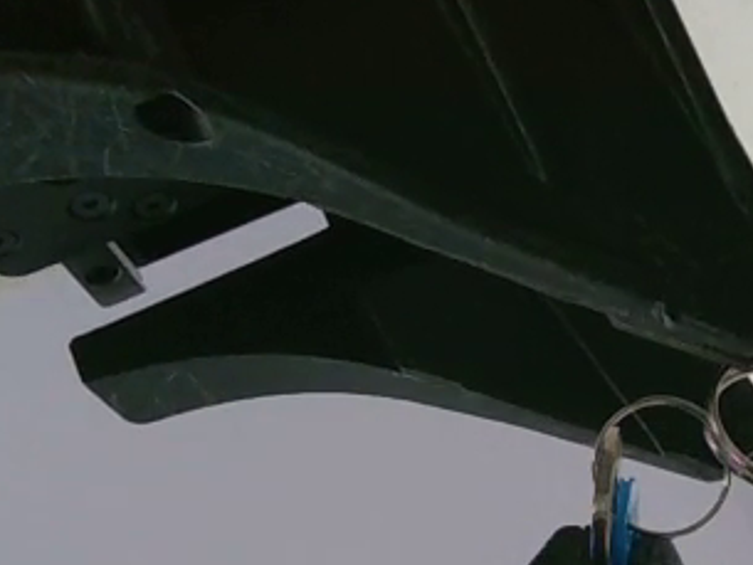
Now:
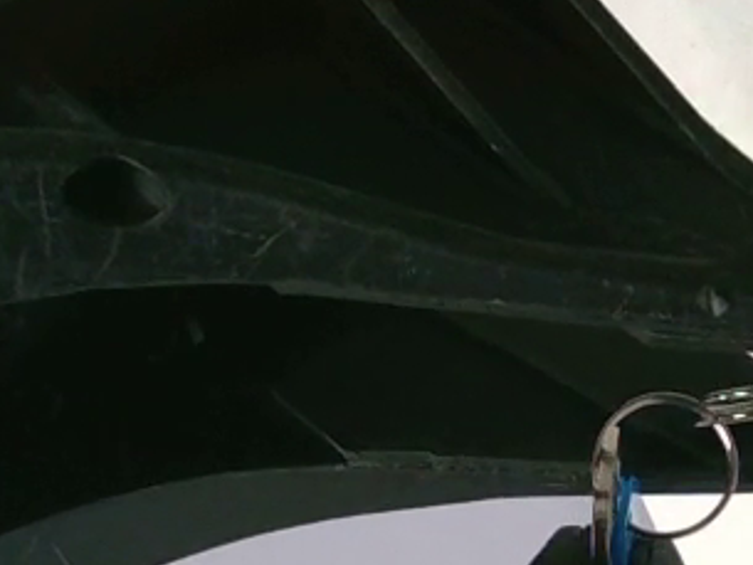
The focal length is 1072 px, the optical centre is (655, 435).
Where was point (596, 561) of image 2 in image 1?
on the gripper
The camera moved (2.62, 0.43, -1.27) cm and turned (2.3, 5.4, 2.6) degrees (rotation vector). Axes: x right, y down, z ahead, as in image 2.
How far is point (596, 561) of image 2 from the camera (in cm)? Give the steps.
Match in image 1: it moves with the camera, so can't triangulate
Depth ≈ 12.9 cm
